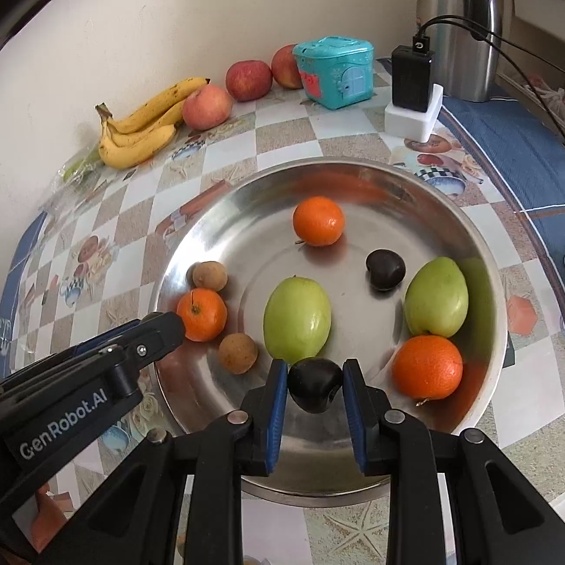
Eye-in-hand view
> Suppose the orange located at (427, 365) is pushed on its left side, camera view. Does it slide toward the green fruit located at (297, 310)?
no
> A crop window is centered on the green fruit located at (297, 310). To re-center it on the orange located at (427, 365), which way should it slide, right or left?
right
